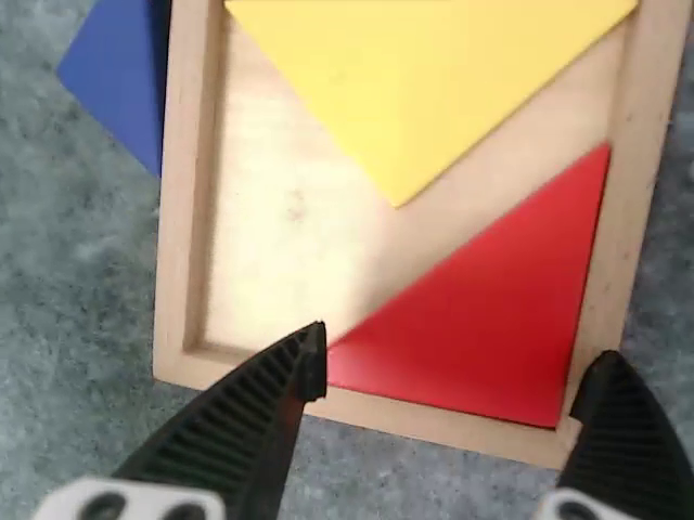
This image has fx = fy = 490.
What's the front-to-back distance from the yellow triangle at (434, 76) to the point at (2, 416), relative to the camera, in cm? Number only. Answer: 5.7
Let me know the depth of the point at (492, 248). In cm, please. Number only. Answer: 11.8
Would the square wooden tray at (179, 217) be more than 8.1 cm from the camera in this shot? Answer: Yes.
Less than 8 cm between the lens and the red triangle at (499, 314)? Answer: No.
